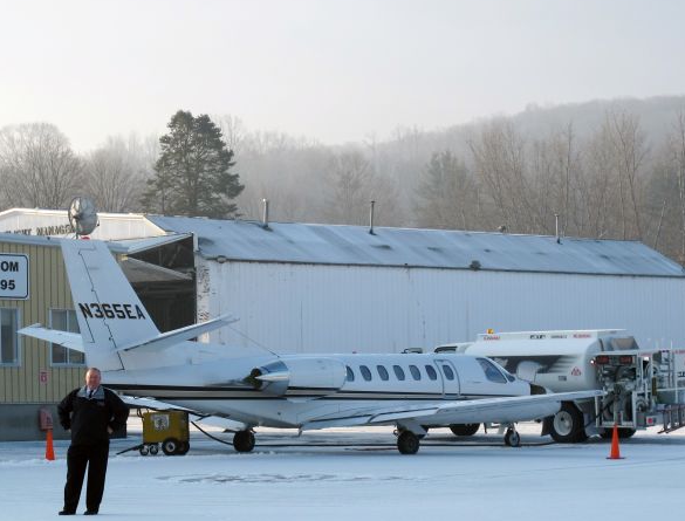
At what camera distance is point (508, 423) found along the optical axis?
1245 inches

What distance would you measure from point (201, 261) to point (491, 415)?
17.0 m

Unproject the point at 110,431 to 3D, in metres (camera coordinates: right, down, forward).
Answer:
(-2.90, 2.14, 16.86)

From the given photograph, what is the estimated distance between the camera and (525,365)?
118 ft

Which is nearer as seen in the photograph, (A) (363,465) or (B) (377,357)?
(A) (363,465)

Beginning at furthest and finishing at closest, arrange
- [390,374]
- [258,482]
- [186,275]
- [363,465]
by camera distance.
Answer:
[186,275] > [390,374] > [363,465] > [258,482]

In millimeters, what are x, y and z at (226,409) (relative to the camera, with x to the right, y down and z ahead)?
(-2479, 3180, 28799)

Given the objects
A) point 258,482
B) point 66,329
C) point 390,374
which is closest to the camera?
point 258,482

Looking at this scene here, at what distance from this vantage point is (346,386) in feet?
99.0

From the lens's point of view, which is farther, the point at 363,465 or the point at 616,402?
the point at 616,402

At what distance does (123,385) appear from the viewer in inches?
1073

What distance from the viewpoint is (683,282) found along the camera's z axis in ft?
193

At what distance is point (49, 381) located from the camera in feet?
119

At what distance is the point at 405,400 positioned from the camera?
31.3 m

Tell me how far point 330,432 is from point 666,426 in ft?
42.6

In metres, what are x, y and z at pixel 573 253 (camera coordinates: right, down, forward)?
(9.90, -0.30, 57.78)

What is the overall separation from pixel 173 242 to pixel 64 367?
33.9ft

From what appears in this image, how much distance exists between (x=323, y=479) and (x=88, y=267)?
8.23 metres

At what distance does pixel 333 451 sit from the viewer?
103ft

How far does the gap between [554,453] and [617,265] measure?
29.7m

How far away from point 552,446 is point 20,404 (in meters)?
13.9

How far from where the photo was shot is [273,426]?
29904mm

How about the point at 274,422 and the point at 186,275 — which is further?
the point at 186,275
